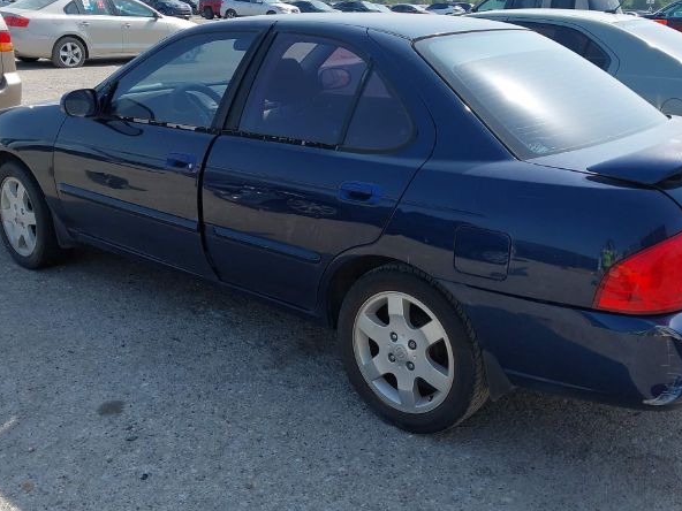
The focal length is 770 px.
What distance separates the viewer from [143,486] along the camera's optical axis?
2.84 meters

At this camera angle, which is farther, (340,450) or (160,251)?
(160,251)

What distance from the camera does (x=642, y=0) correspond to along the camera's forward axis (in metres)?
76.3

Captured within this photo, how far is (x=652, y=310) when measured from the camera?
244 centimetres

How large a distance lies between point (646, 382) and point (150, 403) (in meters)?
2.03

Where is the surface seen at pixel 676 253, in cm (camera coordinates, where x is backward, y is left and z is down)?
(-242, -107, -1)

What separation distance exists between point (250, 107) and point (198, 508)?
1750 mm

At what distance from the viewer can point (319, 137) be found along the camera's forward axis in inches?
127

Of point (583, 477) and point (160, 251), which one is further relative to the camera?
point (160, 251)

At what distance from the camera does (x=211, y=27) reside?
386 centimetres

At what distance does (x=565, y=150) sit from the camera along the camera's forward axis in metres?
2.83

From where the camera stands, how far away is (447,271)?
274 centimetres

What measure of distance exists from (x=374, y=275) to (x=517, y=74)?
1057 millimetres

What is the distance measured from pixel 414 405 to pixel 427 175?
0.93 metres

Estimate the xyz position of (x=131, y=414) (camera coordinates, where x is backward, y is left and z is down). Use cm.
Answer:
(-329, 87, 67)

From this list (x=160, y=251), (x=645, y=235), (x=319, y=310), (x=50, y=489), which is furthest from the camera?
(x=160, y=251)

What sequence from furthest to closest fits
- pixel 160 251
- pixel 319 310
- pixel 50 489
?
1. pixel 160 251
2. pixel 319 310
3. pixel 50 489

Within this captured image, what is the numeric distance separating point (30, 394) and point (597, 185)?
254 cm

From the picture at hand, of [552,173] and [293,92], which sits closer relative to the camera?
[552,173]

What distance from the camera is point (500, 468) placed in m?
2.92

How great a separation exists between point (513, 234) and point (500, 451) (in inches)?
37.4

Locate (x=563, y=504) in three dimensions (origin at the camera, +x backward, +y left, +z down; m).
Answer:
(-2.72, -0.78, 0.87)

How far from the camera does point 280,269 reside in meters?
3.39
